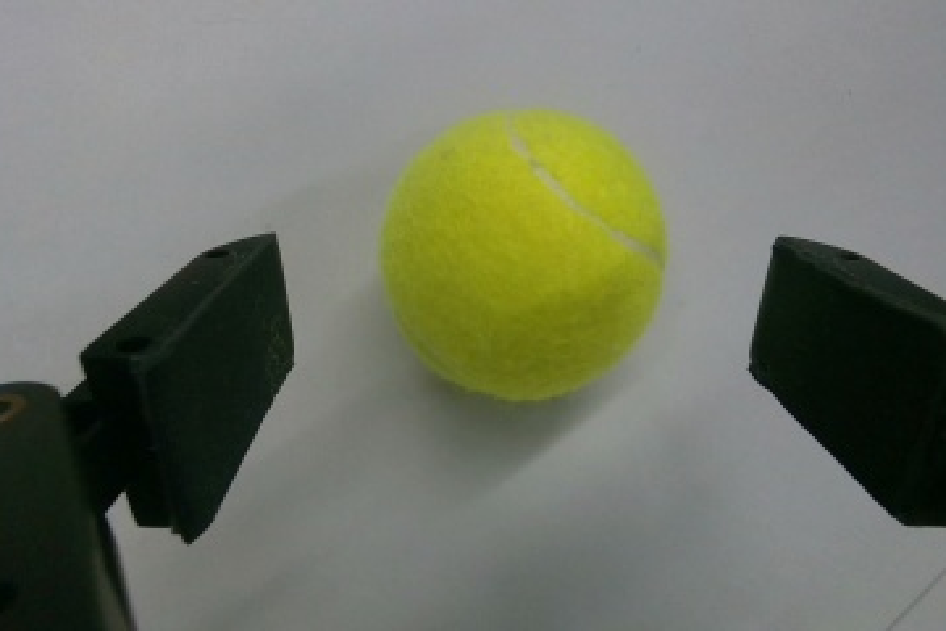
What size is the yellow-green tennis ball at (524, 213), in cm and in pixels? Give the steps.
Real size ≈ 5.9 cm
Opposite edges: (524, 111), (524, 398)
Size in pixels = 398 − 111 = 287 px
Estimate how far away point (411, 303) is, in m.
0.117
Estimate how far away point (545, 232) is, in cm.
10.5
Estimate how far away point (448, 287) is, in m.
0.109
